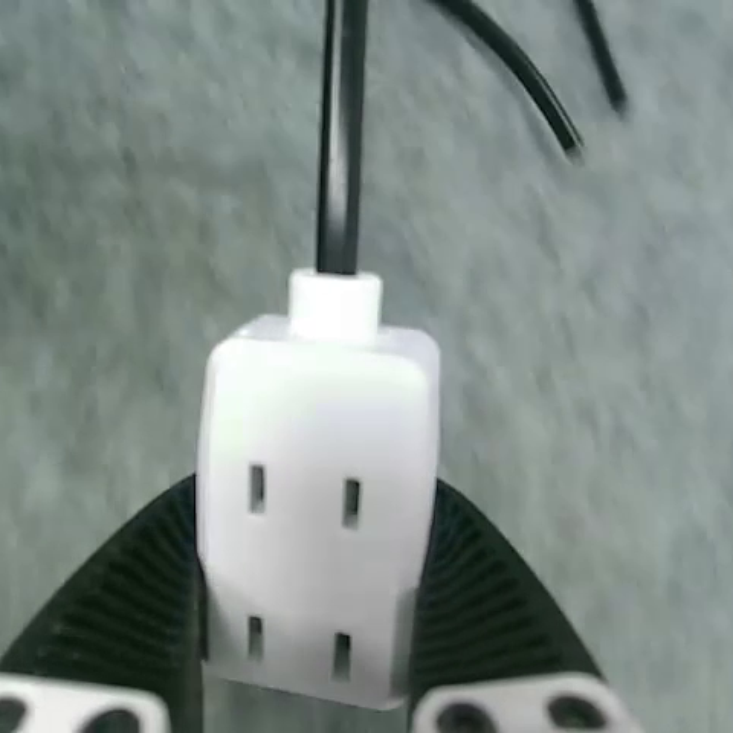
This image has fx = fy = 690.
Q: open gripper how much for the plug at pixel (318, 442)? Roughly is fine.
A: 0.04 m.
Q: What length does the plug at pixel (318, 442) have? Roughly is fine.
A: 0.07 m.
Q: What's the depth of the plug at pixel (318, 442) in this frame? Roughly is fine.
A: 0.10 m.
